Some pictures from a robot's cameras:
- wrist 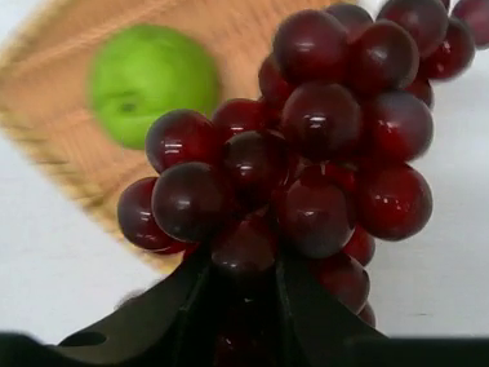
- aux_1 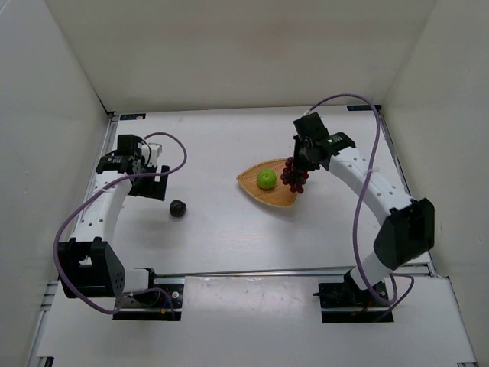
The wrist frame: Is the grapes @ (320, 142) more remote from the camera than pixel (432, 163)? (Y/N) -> N.
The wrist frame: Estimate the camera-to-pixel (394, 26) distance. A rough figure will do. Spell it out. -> One hundred twenty-one millimetres.
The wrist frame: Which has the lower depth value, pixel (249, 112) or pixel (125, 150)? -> Pixel (249, 112).
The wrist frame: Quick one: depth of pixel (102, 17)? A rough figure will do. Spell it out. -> Two hundred eighty-seven millimetres.
